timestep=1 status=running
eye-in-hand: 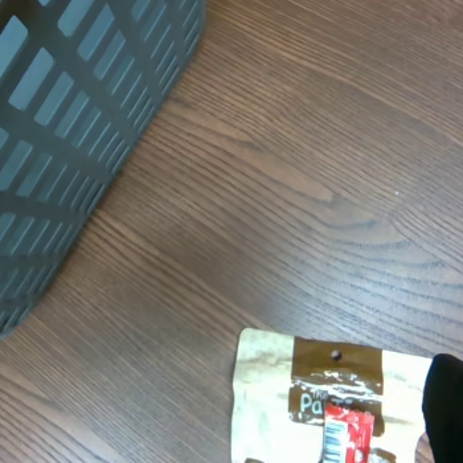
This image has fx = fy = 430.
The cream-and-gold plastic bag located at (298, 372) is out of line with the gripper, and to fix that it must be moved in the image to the left.
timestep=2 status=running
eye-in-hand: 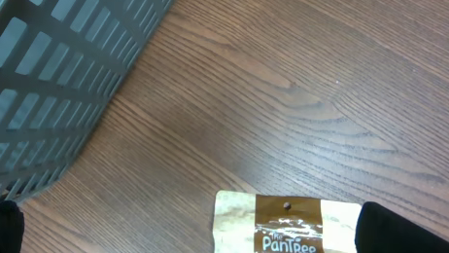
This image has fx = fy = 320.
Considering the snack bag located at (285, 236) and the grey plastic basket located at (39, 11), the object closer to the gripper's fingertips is the grey plastic basket.
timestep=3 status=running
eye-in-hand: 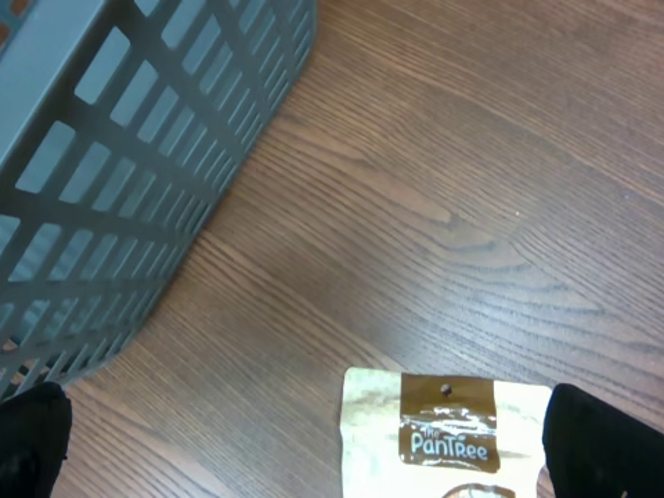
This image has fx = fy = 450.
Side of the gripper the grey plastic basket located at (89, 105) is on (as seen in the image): left
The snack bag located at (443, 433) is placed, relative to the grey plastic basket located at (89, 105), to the right in this shot.
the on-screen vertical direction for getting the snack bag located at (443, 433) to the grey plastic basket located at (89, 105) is up
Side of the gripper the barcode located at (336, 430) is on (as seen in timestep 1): right
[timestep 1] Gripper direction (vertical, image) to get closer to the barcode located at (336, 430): down.
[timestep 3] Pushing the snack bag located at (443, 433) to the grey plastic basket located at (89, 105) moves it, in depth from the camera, closer
